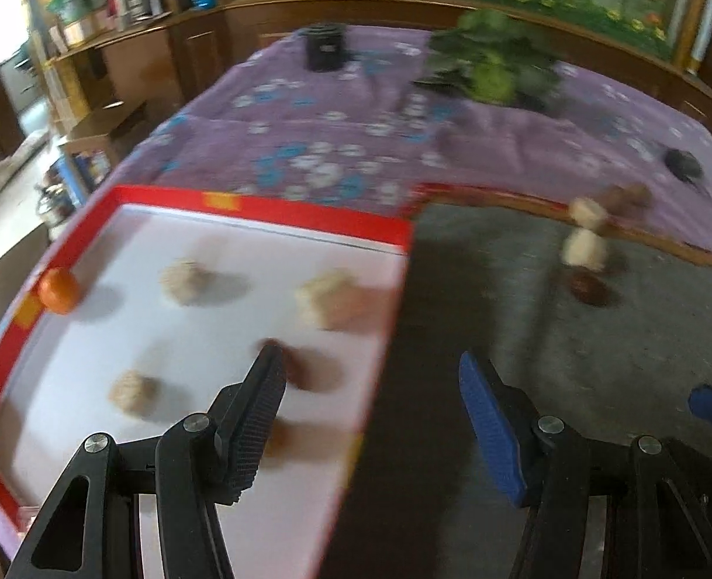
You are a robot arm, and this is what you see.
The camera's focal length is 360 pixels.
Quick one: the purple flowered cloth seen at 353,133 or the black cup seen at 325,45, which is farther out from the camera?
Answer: The black cup is deeper.
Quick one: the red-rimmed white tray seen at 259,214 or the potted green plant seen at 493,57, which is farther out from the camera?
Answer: The potted green plant is deeper.
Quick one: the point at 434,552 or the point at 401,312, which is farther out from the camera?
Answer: The point at 401,312 is deeper.
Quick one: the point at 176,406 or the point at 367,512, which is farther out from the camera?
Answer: The point at 176,406 is deeper.
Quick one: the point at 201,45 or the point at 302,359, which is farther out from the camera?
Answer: The point at 201,45 is deeper.
